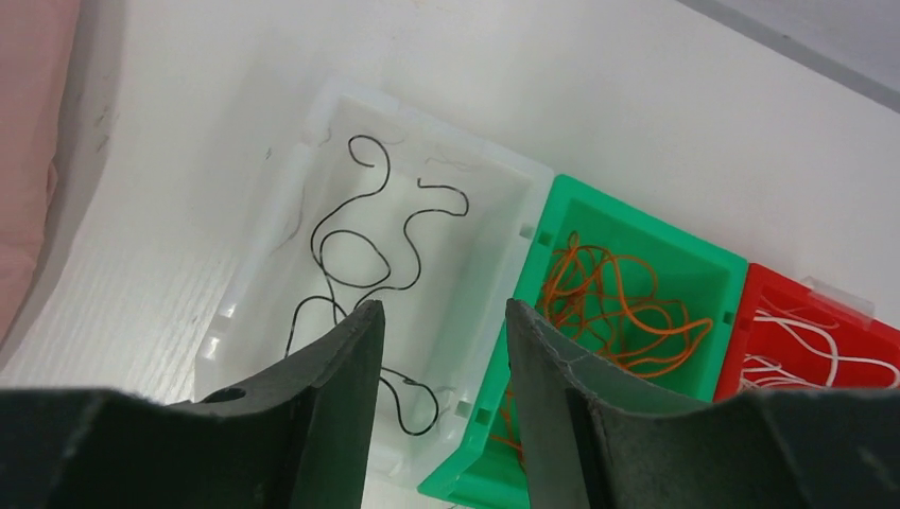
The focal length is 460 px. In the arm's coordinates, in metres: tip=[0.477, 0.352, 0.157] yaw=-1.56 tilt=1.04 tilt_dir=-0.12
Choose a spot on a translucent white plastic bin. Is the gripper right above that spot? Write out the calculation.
Translucent white plastic bin: pixel (445, 315)
Spot straight below the gripper: (398, 313)
Error right in the image ≈ 0.028 m
Error up in the image ≈ -0.001 m
Image right, in the arm's axes = (cos(yaw), sin(yaw)) = (cos(-1.56), sin(-1.56)) = (0.011, -1.000)
Image up, in the arm's axes = (-sin(yaw), cos(yaw)) = (1.000, 0.011)
Move = error right · image right + error up · image up = 0.028 · (0.011, -1.000) + (-0.001) · (1.000, 0.011) = (-0.001, -0.028) m
Target = tip + move = (0.477, 0.352) + (-0.001, -0.028) = (0.476, 0.324) m
Distance to move = √((-0.001)² + (-0.028)²) = 0.028 m
Lined up (within 0.02 m)? 0.028 ≥ 0.02, so no
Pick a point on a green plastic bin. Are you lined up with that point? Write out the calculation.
Green plastic bin: pixel (479, 481)
Spot straight below the gripper: (398, 313)
Error right in the image ≈ 0.040 m
Error up in the image ≈ -0.088 m
Image right, in the arm's axes = (cos(yaw), sin(yaw)) = (cos(-1.56), sin(-1.56)) = (0.011, -1.000)
Image up, in the arm's axes = (-sin(yaw), cos(yaw)) = (1.000, 0.011)
Move = error right · image right + error up · image up = 0.040 · (0.011, -1.000) + (-0.088) · (1.000, 0.011) = (-0.088, -0.041) m
Target = tip + move = (0.477, 0.352) + (-0.088, -0.041) = (0.389, 0.311) m
Distance to move = √((-0.088)² + (-0.041)²) = 0.097 m
Lined up (within 0.02 m)? 0.097 ≥ 0.02, so no
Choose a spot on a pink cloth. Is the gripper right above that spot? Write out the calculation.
Pink cloth: pixel (41, 39)
Spot straight below the gripper: (398, 313)
Error right in the image ≈ -0.182 m
Error up in the image ≈ 0.132 m
Image right, in the arm's axes = (cos(yaw), sin(yaw)) = (cos(-1.56), sin(-1.56)) = (0.011, -1.000)
Image up, in the arm's axes = (-sin(yaw), cos(yaw)) = (1.000, 0.011)
Move = error right · image right + error up · image up = -0.182 · (0.011, -1.000) + 0.132 · (1.000, 0.011) = (0.130, 0.183) m
Target = tip + move = (0.477, 0.352) + (0.130, 0.183) = (0.607, 0.535) m
Distance to move = √(0.130² + 0.183²) = 0.224 m
Lined up (within 0.02 m)? 0.224 ≥ 0.02, so no
